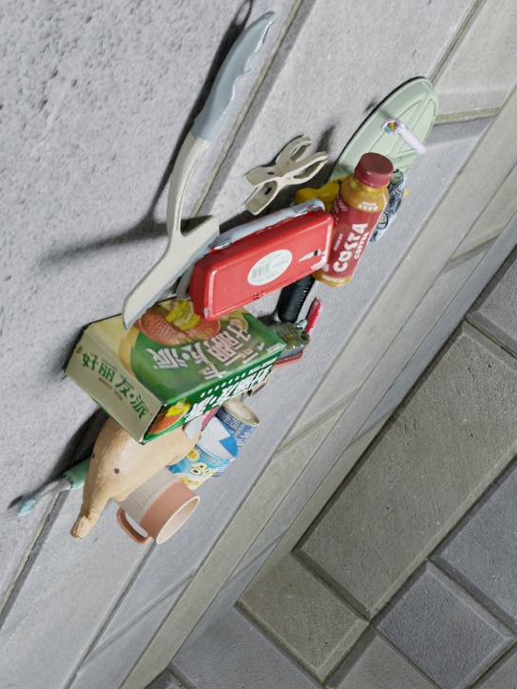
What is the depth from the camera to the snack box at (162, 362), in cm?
92.3
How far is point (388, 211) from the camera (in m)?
1.139
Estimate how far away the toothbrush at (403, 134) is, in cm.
110.6
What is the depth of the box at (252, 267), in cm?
97.0
